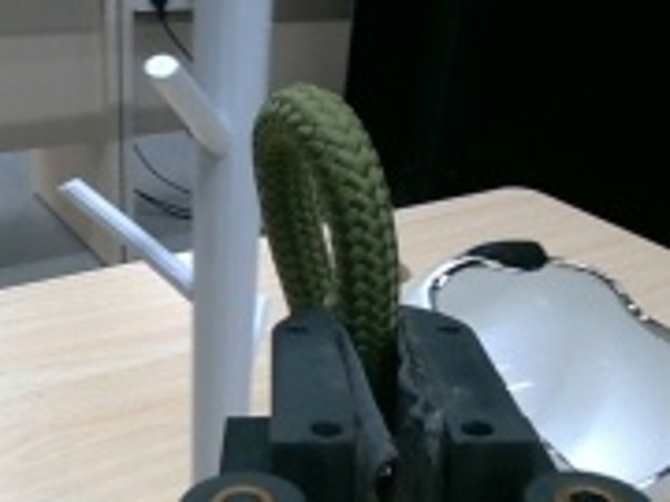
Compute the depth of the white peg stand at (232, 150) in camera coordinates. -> 8.7 in
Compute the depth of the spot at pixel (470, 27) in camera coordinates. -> 56.6 in
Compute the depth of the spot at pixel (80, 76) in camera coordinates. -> 63.4 in
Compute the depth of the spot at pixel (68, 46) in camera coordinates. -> 61.9 in
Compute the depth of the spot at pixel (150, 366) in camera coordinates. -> 17.6 in
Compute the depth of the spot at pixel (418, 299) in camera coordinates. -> 12.7 in
